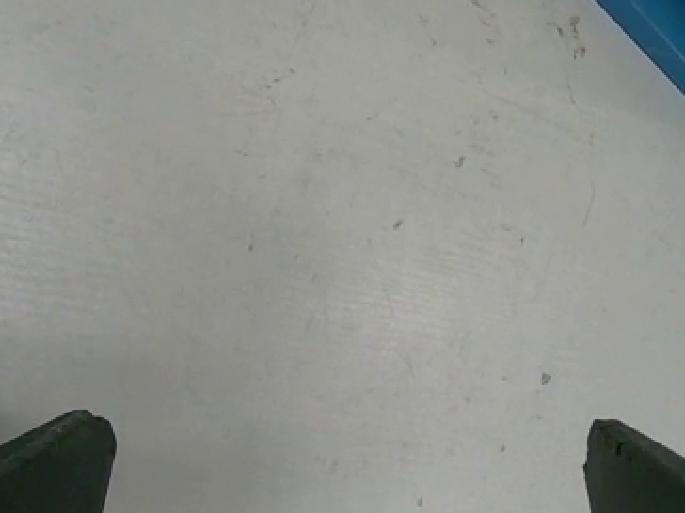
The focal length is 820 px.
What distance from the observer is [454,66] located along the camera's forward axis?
0.277 m

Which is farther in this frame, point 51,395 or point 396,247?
point 396,247

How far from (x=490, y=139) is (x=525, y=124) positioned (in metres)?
0.019

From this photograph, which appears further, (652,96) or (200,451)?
(652,96)

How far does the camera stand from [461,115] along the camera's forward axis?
0.278 meters

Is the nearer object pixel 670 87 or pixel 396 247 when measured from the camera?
pixel 396 247

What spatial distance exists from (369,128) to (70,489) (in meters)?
0.159

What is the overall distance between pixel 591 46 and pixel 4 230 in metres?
0.221

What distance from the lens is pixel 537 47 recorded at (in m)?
0.298

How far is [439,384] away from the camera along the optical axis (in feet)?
0.883

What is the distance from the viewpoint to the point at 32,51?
0.207m

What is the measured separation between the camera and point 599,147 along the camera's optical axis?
314 millimetres

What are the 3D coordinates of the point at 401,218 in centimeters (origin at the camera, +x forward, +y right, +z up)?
(26.4, 1.9, 1.2)

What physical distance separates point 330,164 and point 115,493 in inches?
4.44

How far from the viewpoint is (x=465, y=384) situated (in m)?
0.275

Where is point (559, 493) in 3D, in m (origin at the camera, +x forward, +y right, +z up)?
(0.297, 0.082, -0.089)

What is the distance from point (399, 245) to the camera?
26.3 cm

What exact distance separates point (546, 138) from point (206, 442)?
0.540 feet

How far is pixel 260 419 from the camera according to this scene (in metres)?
0.234

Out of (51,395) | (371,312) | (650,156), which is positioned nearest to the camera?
(51,395)

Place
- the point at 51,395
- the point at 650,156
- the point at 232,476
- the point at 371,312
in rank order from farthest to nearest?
1. the point at 650,156
2. the point at 371,312
3. the point at 232,476
4. the point at 51,395

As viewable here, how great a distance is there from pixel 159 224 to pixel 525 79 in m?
0.146

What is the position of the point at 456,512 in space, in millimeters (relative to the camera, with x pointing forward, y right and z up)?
(271, 39, -88)
